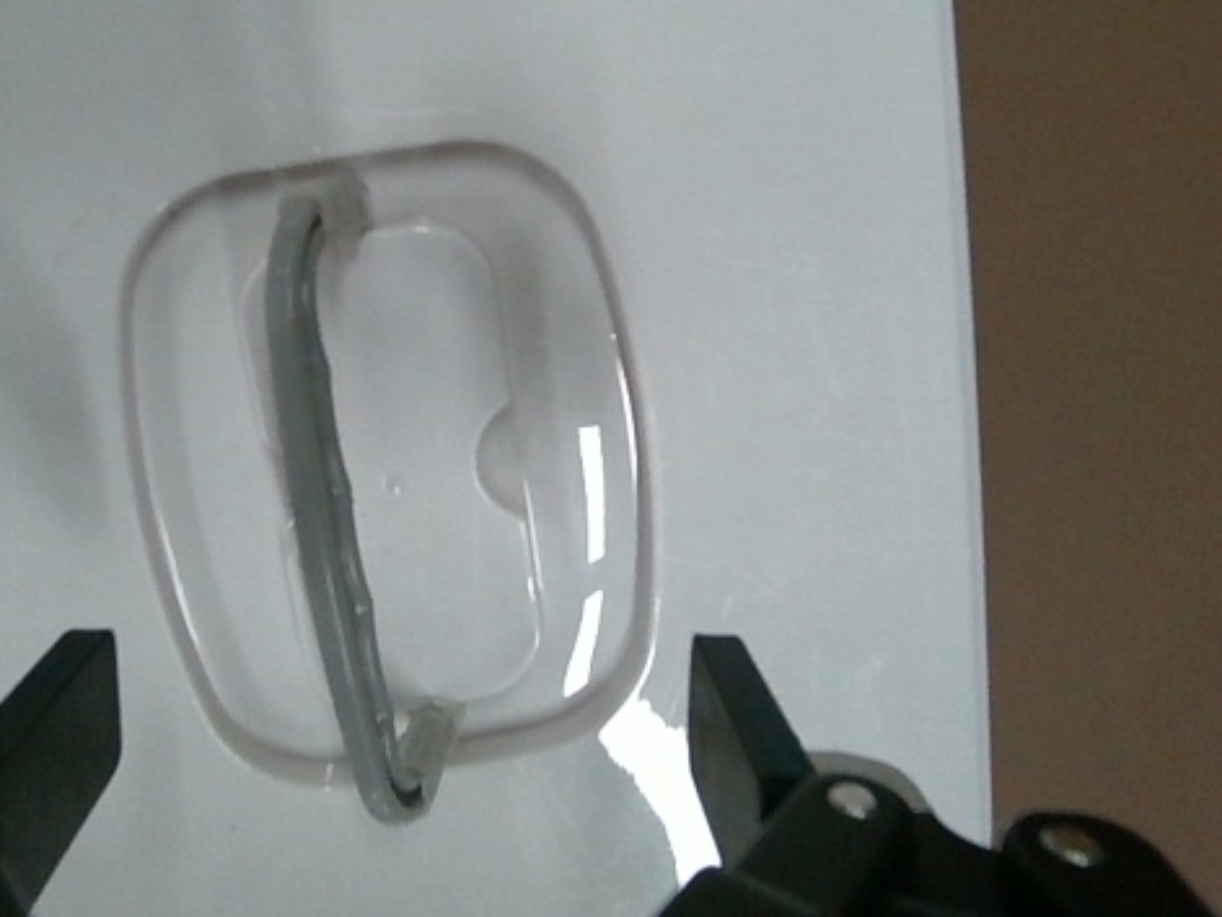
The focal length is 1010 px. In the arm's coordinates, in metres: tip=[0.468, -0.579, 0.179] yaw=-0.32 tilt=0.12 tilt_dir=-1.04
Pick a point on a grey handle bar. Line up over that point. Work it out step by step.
Grey handle bar: at (335, 509)
Going straight down, the gripper lands at: (398, 600)
Error right in the image ≈ -0.012 m
Error up in the image ≈ 0.020 m
Image right, in the arm's axes = (cos(yaw), sin(yaw)) = (cos(-0.32), sin(-0.32)) = (0.949, -0.315)
Image up, in the arm's axes = (-sin(yaw), cos(yaw)) = (0.315, 0.949)
Move = error right * image right + error up * image up = -0.012 * (0.949, -0.315) + 0.020 * (0.315, 0.949) = (-0.005, 0.023) m
Target = tip + move = (0.468, -0.579) + (-0.005, 0.023) = (0.463, -0.556) m
Distance to move = sqrt((-0.005)^2 + 0.023^2) = 0.024 m
Lined up before moving (within 0.02 m)? 0.024 >= 0.02, so no
